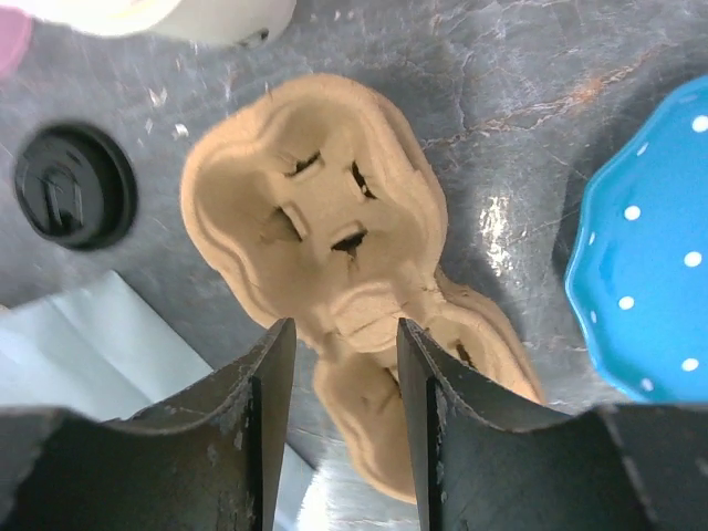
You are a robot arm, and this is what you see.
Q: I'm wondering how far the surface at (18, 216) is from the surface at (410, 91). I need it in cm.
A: 29.7 cm.
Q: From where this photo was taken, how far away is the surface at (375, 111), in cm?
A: 16.8 cm.
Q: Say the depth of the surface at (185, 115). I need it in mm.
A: 267 mm.
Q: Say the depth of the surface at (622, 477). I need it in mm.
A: 32 mm.
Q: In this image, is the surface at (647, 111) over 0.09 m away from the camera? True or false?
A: True.
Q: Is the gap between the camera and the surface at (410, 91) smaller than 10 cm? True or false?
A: False.
